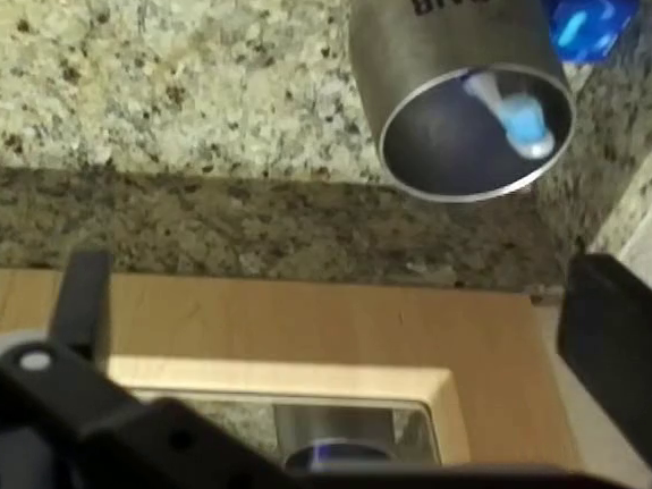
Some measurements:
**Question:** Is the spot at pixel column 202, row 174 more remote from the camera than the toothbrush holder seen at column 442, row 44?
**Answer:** yes

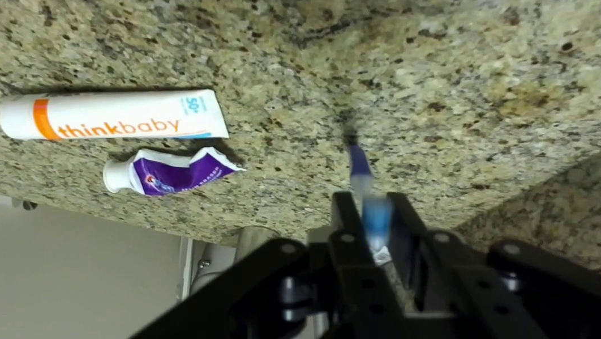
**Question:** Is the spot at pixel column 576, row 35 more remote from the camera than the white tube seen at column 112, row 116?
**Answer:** no

